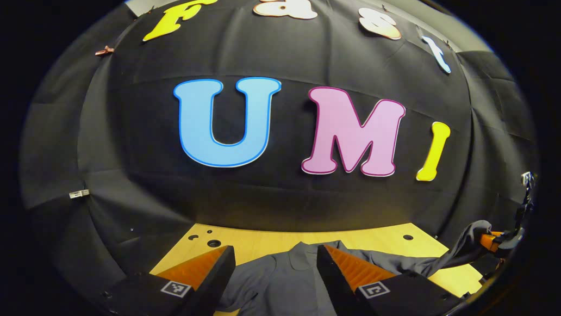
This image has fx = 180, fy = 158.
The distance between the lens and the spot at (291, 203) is 24 inches.
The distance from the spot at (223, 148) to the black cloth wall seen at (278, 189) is 9 inches.
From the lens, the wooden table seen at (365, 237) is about 23 inches away.
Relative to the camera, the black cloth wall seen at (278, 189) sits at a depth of 23 inches.
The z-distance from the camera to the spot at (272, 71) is 19 inches.
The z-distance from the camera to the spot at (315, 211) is 24 inches.
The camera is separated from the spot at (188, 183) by 22 inches.
